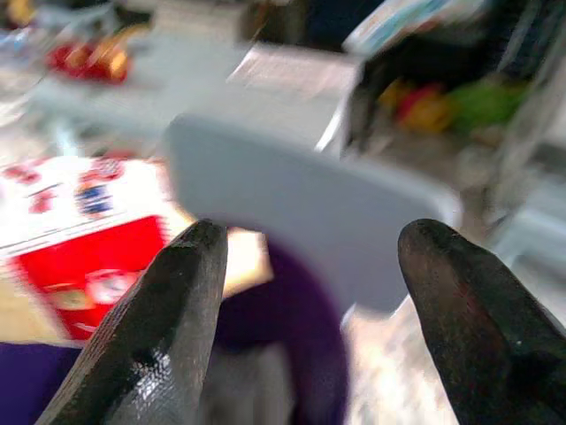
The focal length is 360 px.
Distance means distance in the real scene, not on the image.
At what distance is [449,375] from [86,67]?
99.2 centimetres

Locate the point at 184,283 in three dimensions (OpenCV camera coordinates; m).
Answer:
(-0.018, 0.014, 0.066)

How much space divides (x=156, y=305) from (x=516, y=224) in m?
0.989

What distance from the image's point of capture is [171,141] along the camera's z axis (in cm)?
47.7

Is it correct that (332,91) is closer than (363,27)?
Yes

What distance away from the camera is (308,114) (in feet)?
2.671

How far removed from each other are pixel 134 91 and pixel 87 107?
0.376ft

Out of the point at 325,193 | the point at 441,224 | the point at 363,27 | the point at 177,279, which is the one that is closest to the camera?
the point at 177,279

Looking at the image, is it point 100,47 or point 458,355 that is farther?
point 100,47

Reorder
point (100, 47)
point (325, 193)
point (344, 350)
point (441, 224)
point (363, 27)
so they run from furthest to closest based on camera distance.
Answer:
point (363, 27)
point (100, 47)
point (325, 193)
point (344, 350)
point (441, 224)

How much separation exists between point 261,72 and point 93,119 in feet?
1.425

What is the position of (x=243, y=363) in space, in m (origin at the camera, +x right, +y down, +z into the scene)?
(-0.055, 0.212, 0.489)

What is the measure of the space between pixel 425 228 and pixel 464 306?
0.089 ft

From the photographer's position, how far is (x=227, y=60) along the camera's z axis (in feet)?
3.352

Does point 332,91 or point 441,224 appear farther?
point 332,91

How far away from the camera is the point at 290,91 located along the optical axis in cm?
88.7

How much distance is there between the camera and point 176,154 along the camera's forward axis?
0.485 m

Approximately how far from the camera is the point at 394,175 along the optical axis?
15.24 inches

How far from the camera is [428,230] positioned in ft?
0.297

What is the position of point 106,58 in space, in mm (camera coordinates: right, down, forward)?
(-415, -348, 835)

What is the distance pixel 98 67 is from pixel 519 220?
3.521ft

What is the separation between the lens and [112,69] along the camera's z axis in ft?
2.758

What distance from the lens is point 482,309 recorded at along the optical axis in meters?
0.063
